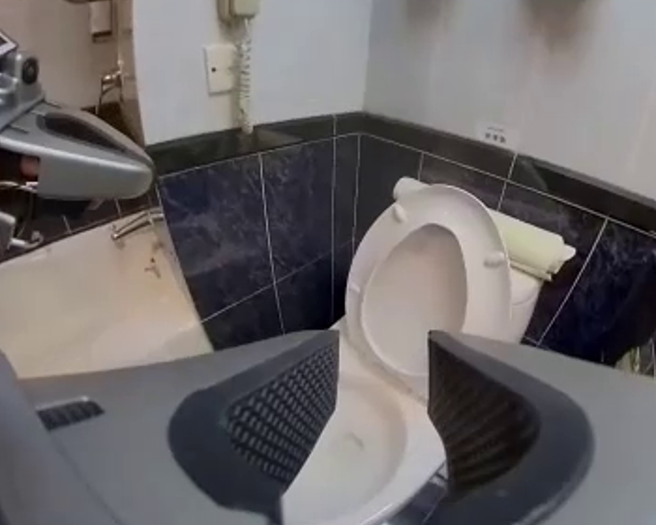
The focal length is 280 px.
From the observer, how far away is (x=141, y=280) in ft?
3.195

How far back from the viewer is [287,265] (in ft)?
2.888

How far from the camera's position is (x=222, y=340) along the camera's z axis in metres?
0.851

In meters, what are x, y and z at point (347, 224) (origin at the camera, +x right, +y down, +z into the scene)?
(0.066, -0.131, 0.977)

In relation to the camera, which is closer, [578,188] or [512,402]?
[512,402]

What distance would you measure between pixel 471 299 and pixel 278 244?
0.536 meters

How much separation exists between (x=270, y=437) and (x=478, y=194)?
0.661 m

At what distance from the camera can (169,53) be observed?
0.389 meters

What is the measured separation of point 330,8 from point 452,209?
1.804ft

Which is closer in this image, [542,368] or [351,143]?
[542,368]

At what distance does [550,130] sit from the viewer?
40.1 cm

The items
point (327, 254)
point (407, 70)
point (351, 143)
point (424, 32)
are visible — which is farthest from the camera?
point (327, 254)

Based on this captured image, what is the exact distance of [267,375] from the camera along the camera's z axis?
0.082 m

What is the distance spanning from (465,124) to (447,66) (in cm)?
14.5

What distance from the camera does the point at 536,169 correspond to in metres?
0.458

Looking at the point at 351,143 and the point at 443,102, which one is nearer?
the point at 443,102

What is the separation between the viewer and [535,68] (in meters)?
0.360

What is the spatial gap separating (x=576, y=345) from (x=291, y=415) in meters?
0.801

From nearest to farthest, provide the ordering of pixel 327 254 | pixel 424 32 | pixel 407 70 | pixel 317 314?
pixel 424 32, pixel 407 70, pixel 327 254, pixel 317 314

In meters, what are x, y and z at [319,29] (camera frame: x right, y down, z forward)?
(-0.043, -0.527, 0.516)

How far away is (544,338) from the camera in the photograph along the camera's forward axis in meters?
0.625

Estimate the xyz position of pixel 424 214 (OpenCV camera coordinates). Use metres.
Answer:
(0.182, -0.087, 0.509)

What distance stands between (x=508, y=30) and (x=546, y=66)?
0.108 meters
